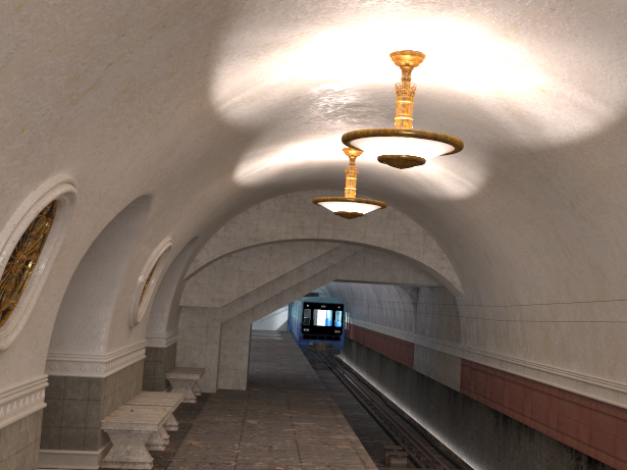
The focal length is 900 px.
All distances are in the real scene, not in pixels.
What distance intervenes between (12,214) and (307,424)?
31.4 ft

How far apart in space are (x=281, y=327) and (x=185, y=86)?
160 feet

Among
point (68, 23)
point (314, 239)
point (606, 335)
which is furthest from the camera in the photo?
point (314, 239)

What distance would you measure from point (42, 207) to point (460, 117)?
4.99 metres

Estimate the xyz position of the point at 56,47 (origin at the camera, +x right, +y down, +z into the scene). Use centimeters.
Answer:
(-117, -86, 426)

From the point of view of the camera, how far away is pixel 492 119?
8844 mm

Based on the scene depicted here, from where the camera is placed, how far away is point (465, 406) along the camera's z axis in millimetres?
17578

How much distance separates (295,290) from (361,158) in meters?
6.76

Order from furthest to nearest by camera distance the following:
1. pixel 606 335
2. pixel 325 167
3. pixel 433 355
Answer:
pixel 433 355
pixel 325 167
pixel 606 335

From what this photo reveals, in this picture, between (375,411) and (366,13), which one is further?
(375,411)

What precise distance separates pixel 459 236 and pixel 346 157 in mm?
2986

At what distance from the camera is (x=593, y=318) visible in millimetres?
10311

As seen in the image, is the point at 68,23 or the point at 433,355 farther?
the point at 433,355

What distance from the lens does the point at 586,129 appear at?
764 cm

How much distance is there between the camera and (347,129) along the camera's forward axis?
10.9 meters

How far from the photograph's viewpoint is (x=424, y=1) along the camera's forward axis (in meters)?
6.09

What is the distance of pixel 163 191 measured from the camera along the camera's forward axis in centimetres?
928

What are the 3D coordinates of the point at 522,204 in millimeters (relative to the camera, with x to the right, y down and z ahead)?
(2547, -372, 10847)

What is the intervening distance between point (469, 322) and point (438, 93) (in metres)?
9.11

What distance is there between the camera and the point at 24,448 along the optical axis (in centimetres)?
695

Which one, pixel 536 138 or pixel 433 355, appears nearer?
pixel 536 138

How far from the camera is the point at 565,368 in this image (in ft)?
37.7

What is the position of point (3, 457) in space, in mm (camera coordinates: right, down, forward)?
(-2094, 1509, 6394)
